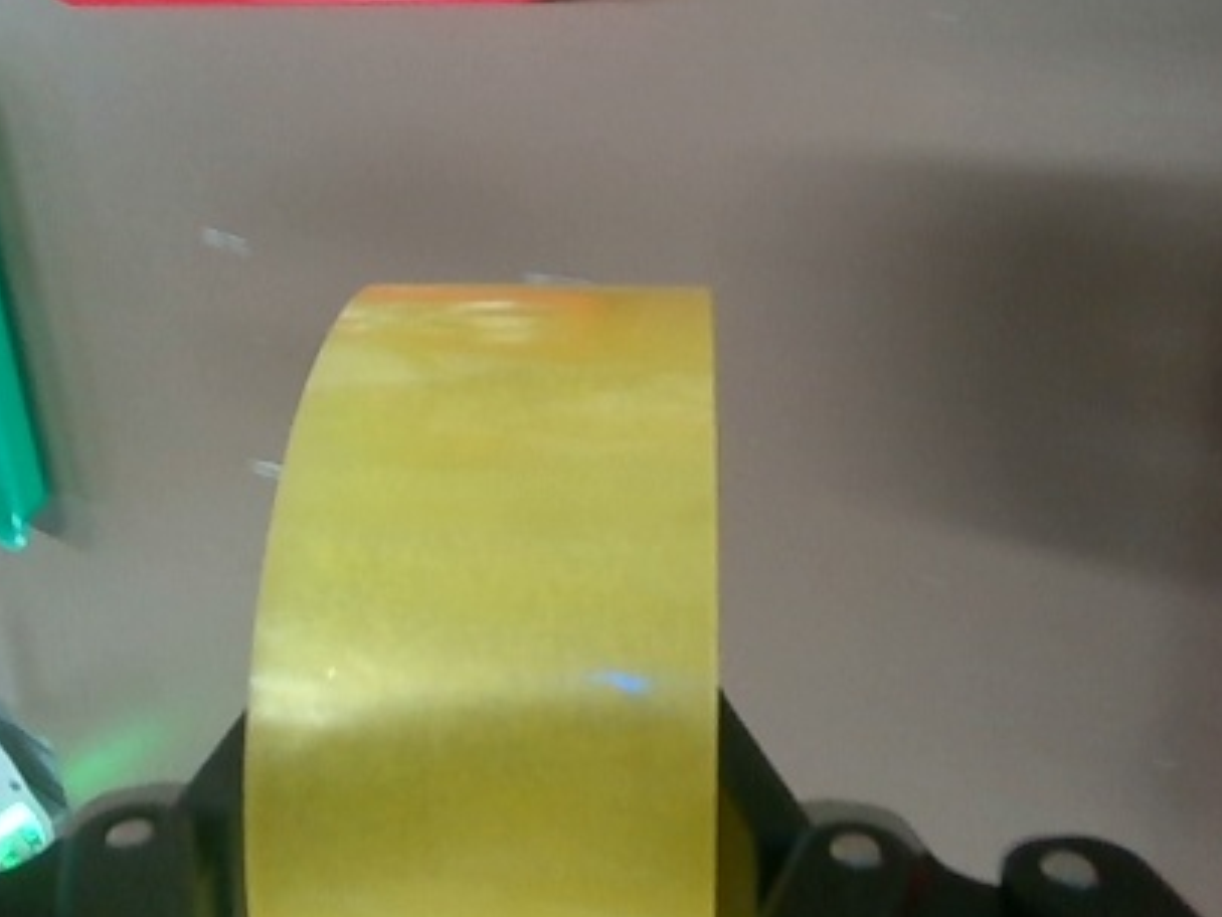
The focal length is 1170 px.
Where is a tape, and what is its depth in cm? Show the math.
Position in the image: (481, 773)
Edges: (254, 657), (716, 657)
Apparent span = 716 - 254 = 462 px
Real span ≈ 5.4 cm
Depth = focal length × real span / apparent span = 1170 × 5.4 / 462 = 13.7 cm
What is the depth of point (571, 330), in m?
0.167
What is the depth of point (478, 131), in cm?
45.8
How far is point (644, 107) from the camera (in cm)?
40.9
